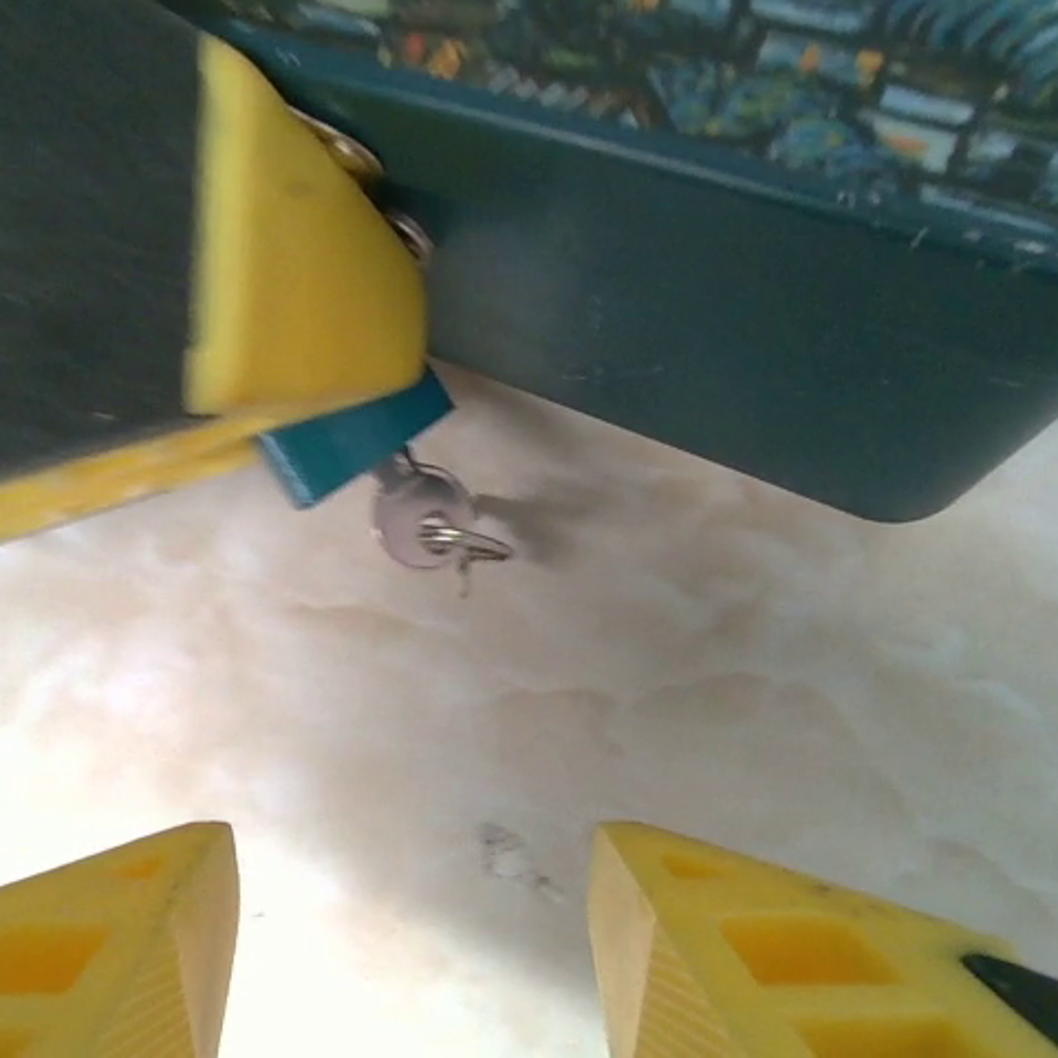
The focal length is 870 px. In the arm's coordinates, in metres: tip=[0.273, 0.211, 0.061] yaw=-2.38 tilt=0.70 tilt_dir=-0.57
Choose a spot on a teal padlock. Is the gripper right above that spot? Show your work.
Teal padlock: at (349, 448)
Going straight down, the gripper lands at: (473, 819)
Offset right in the picture ≈ -0.007 m
Offset up in the picture ≈ 0.047 m
Picture right, in the arm's axes = (cos(yaw), sin(yaw)) = (cos(-2.38), sin(-2.38)) = (-0.724, -0.690)
Picture up, in the arm's axes = (-sin(yaw), cos(yaw)) = (0.690, -0.724)
Move = offset right × picture right + offset up × picture up = -0.007 × (-0.724, -0.690) + 0.047 × (0.690, -0.724) = (0.037, -0.029) m
Goal = tip + move = (0.273, 0.211) + (0.037, -0.029) = (0.310, 0.182) m
Length of the move = √(0.037² + (-0.029)²) = 0.047 m
Lined up (within 0.02 m)? 0.047 ≥ 0.02, so no
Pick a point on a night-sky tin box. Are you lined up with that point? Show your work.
Night-sky tin box: at (695, 287)
Going straight down, the gripper lands at: (473, 819)
Offset right in the picture ≈ 0.033 m
Offset up in the picture ≈ 0.059 m
Picture right, in the arm's axes = (cos(yaw), sin(yaw)) = (cos(-2.38), sin(-2.38)) = (-0.724, -0.690)
Picture up, in the arm's axes = (-sin(yaw), cos(yaw)) = (0.690, -0.724)
Move = offset right × picture right + offset up × picture up = 0.033 × (-0.724, -0.690) + 0.059 × (0.690, -0.724) = (0.017, -0.065) m
Goal = tip + move = (0.273, 0.211) + (0.017, -0.065) = (0.290, 0.146) m
Length of the move = √(0.017² + (-0.065)²) = 0.067 m
Lined up (within 0.02 m)? 0.067 ≥ 0.02, so no
